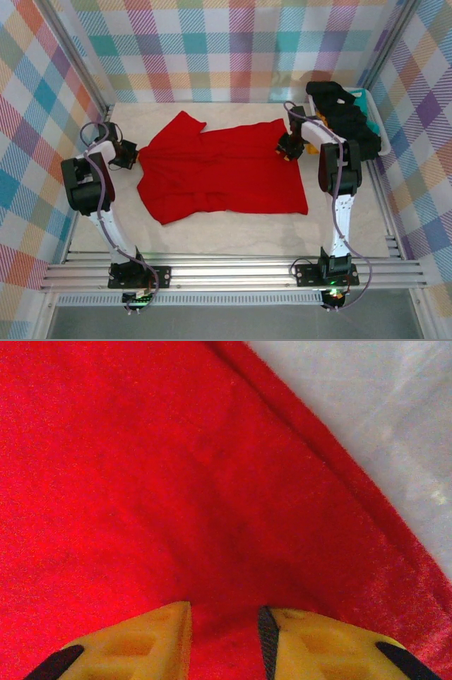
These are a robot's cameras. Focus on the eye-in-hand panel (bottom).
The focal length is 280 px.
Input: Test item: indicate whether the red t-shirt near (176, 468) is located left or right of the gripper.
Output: Left.
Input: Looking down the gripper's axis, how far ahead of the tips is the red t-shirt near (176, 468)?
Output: Around 0.3 inches.
